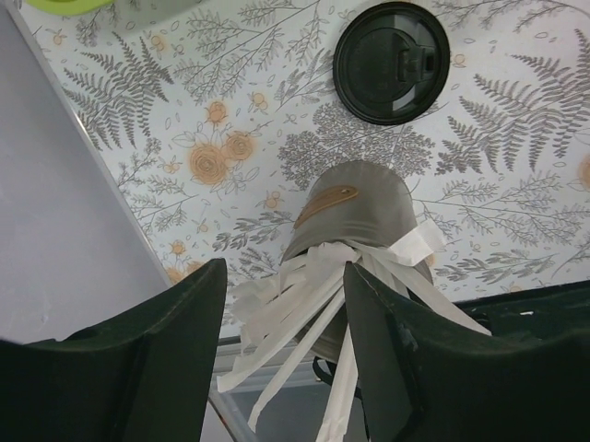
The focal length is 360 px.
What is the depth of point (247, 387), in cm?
52.9
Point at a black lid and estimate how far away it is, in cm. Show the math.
Location: (392, 57)
Edge pixels: (334, 63), (449, 63)
Span in the image = 449 - 334 = 115 px
Physical span ~ 9.1 cm
Depth = focal length * physical span / span in the image = 360 * 9.1 / 115 = 28.5 cm
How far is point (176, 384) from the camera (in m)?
0.084
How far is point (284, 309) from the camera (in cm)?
18.9
